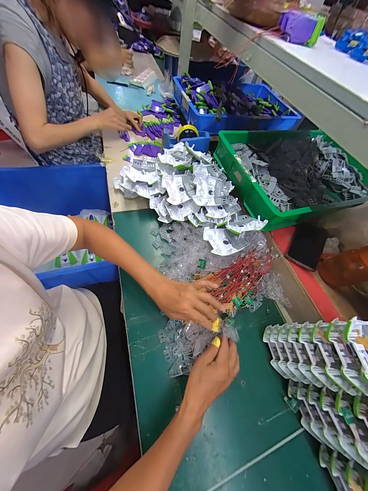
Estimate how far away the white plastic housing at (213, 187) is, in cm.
47.5
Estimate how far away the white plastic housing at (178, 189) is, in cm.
49.2
